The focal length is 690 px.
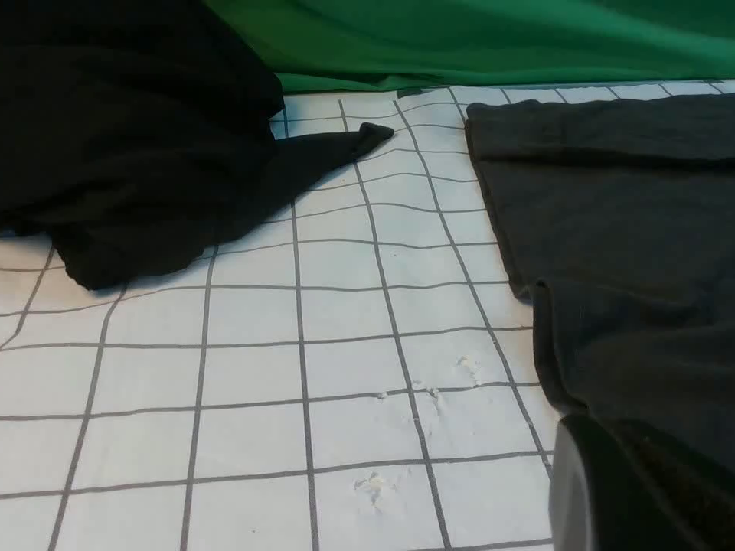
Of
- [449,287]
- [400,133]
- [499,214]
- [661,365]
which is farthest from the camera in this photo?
[400,133]

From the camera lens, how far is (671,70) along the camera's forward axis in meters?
0.647

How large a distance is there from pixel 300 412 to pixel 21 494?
0.376 feet

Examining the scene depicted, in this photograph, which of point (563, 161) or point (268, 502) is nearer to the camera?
point (268, 502)

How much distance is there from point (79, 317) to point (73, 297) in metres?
0.019

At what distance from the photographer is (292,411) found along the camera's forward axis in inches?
12.06

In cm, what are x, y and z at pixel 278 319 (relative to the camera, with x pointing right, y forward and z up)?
(-4.6, 35.8, -2.3)

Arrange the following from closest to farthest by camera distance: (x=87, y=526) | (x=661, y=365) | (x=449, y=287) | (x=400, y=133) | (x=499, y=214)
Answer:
(x=87, y=526)
(x=661, y=365)
(x=449, y=287)
(x=499, y=214)
(x=400, y=133)

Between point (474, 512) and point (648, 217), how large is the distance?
26.0cm

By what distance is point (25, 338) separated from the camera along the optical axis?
1.120 feet

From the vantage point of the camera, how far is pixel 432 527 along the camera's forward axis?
25.9cm

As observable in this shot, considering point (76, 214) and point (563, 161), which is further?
point (563, 161)

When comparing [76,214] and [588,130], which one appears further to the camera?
[588,130]

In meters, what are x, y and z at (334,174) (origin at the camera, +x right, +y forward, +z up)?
(-0.024, 0.493, 0.072)

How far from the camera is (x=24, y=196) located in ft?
1.202

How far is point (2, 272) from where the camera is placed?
38.7 cm

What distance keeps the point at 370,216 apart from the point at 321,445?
192 mm

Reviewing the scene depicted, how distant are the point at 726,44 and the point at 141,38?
1.700ft

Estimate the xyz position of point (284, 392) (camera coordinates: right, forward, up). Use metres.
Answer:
(-0.038, 0.315, -0.054)

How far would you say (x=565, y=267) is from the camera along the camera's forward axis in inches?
15.76

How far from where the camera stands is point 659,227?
436 mm

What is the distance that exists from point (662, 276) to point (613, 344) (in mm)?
77

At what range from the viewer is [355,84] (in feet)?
2.024
